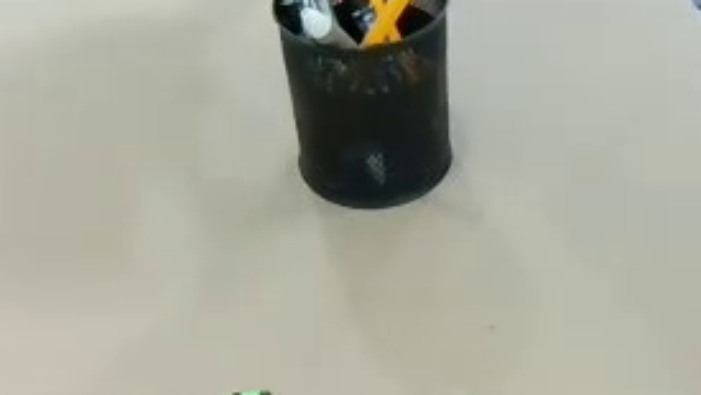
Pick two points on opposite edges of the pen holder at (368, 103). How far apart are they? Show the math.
True size ~ 7.0 cm
Edges: (295, 108), (443, 84)
Size in the image = sqrt((443 - 295)**2 + (108 - 84)**2) = 150 px
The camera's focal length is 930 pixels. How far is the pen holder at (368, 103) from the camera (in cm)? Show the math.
Depth = focal length * true size / size in the image = 930 * 7.0 / 150 = 43.4 cm
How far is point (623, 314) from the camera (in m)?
0.408
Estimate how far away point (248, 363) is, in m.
0.387
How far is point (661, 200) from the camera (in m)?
0.458
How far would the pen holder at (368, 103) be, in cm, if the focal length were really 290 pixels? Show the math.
Depth = focal length * true size / size in the image = 290 * 7.0 / 150 = 13.5 cm
